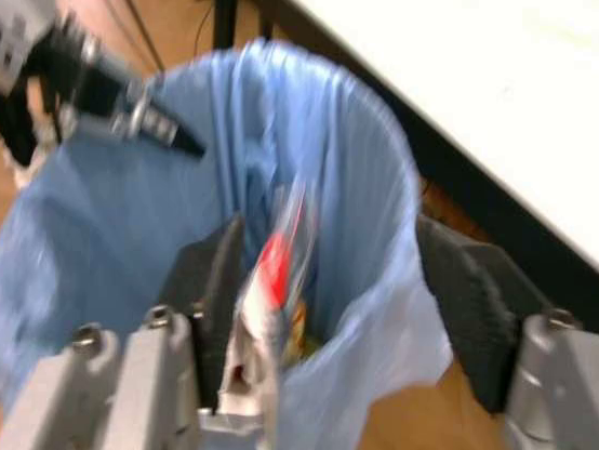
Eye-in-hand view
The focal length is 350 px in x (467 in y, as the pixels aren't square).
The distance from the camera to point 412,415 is 947 millimetres.
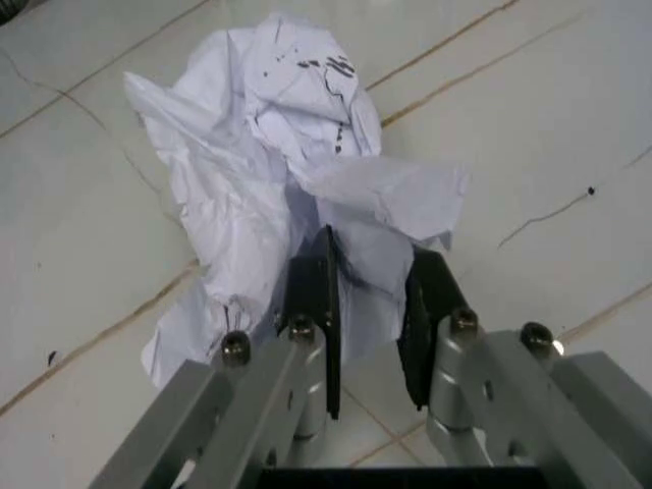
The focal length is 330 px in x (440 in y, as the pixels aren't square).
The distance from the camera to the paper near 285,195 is 148 millimetres.
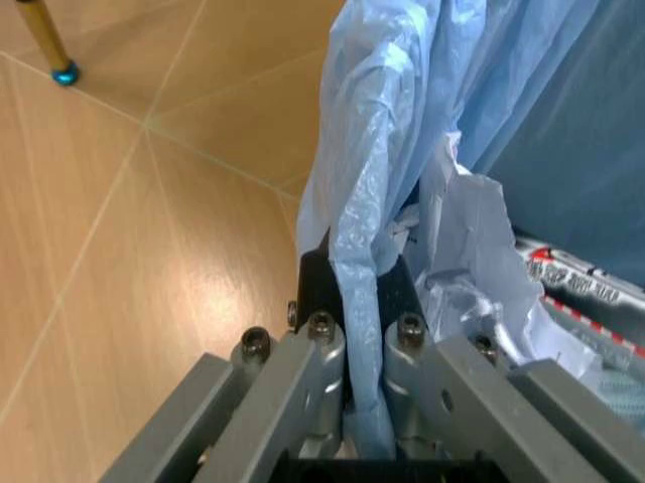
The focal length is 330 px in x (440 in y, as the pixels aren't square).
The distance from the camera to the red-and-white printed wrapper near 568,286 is 154 millimetres.
